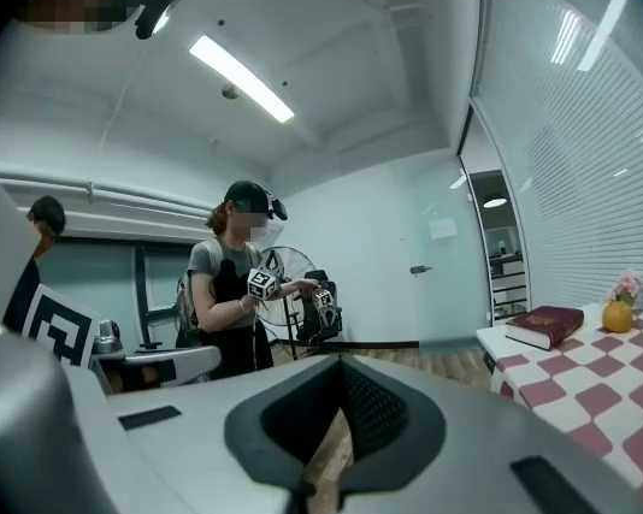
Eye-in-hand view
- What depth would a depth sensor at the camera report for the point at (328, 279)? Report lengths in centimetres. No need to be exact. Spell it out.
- Two hundred fifty-five centimetres.
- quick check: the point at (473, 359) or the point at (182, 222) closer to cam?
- The point at (473, 359).
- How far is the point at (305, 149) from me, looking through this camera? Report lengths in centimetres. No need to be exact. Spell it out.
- Two hundred ninety-seven centimetres.
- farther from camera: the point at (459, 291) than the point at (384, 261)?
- No.
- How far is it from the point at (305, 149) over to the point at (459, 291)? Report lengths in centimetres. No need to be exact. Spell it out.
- Three hundred eighteen centimetres.
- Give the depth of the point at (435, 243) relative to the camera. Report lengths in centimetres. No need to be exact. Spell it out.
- One hundred eighty-two centimetres.
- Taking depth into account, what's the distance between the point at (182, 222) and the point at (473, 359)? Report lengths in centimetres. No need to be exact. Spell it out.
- Three hundred sixty-nine centimetres.
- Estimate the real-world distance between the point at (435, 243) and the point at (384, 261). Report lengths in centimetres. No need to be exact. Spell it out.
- Sixty-four centimetres.
